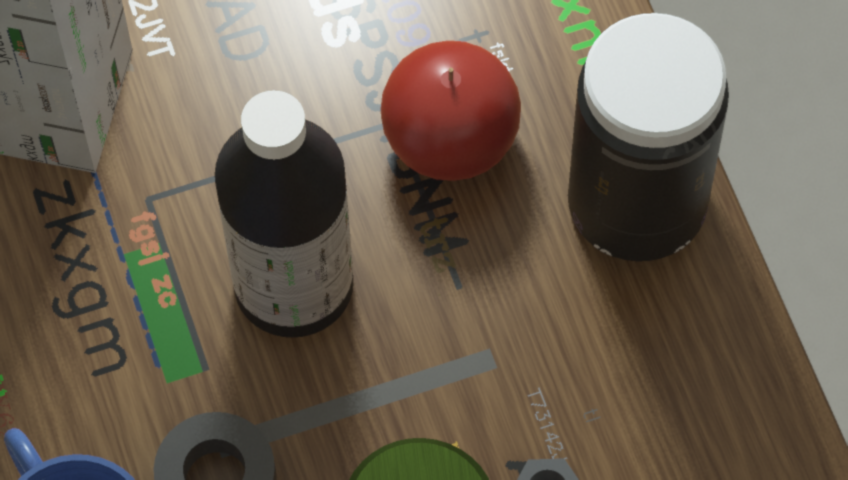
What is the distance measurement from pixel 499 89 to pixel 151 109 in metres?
0.202

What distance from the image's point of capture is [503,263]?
1.448 metres

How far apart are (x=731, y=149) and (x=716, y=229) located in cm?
108.9

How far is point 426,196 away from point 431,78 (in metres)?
0.077

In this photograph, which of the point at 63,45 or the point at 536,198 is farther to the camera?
the point at 536,198

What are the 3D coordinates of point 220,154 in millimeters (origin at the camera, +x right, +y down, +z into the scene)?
(-100, -42, 1328)

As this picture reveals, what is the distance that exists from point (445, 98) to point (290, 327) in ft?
0.477

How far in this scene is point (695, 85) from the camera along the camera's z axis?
1.328 m

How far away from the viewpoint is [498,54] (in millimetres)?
1503

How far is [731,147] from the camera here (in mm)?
2535

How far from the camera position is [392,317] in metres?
1.435

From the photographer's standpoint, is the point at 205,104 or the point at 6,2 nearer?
the point at 6,2

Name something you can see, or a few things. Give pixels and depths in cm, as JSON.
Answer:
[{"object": "jar", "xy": [646, 136], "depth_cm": 131.9}]

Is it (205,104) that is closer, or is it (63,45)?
(63,45)

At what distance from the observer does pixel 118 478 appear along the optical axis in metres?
1.318

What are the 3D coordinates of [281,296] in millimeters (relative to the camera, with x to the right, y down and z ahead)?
(-73, 29, 1382)

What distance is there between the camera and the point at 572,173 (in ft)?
4.647

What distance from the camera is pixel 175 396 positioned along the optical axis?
141.6cm
